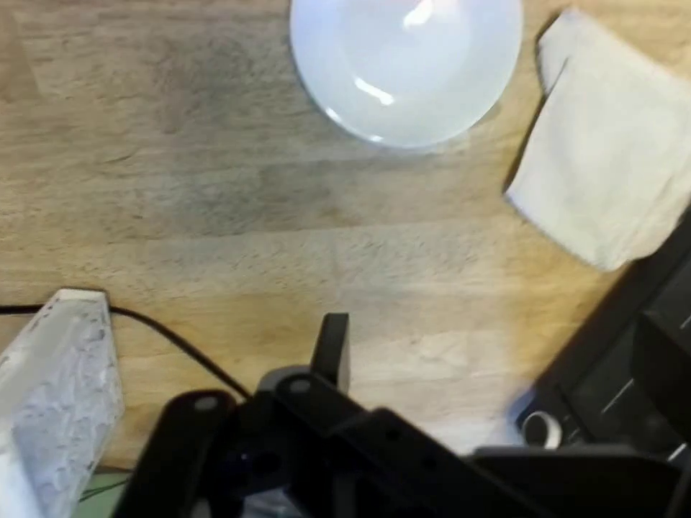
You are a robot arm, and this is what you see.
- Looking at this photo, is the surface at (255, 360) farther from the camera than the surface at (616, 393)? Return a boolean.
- True
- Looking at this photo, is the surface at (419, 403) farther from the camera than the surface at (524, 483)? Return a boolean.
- True
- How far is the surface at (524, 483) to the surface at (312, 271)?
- The Euclidean distance from the surface at (524, 483) to the surface at (312, 271) measures 42.5 cm.
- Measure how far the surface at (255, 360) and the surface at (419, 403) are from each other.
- In the real scene, the surface at (255, 360) and the surface at (419, 403) are separated by 18.7 cm, point to point.
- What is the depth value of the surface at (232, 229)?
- The surface at (232, 229) sits 48.7 cm from the camera.
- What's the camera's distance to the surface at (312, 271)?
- The camera is separated from the surface at (312, 271) by 50.6 cm.
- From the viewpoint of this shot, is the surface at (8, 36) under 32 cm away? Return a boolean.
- False
